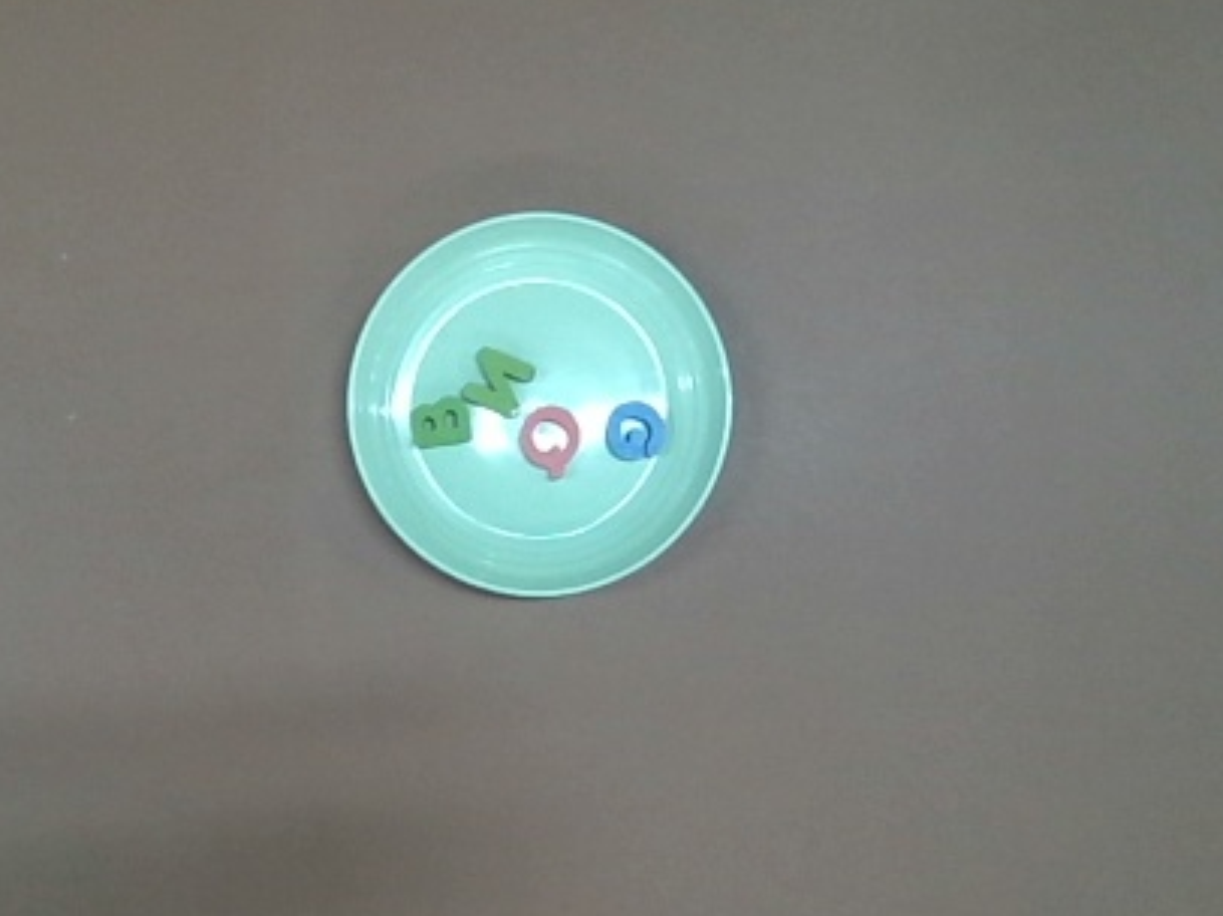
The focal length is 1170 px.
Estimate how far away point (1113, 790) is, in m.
0.615
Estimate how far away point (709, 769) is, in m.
0.622
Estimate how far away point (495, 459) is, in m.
0.622
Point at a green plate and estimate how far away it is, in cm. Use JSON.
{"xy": [555, 323], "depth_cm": 61.9}
